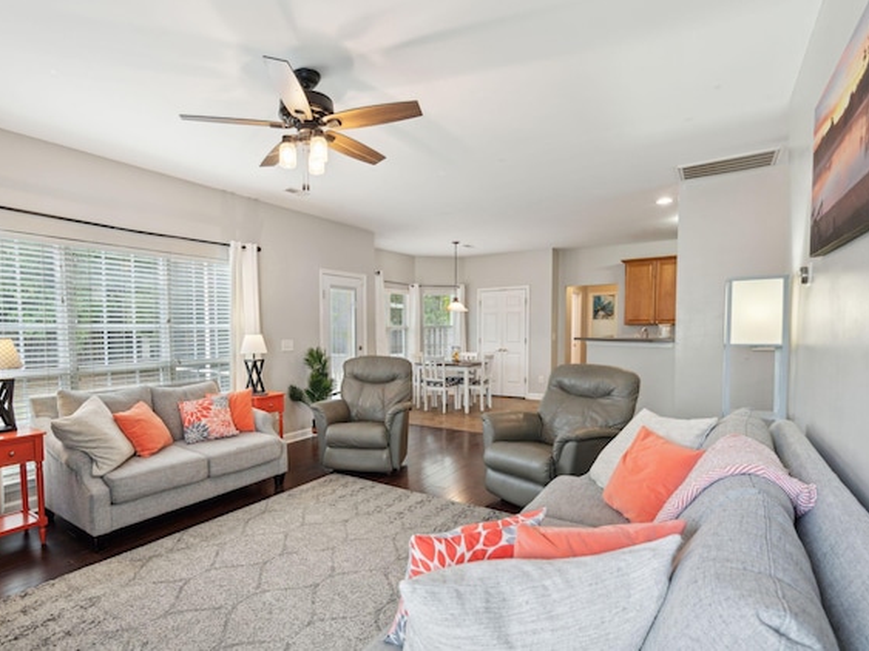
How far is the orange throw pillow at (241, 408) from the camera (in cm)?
385.2
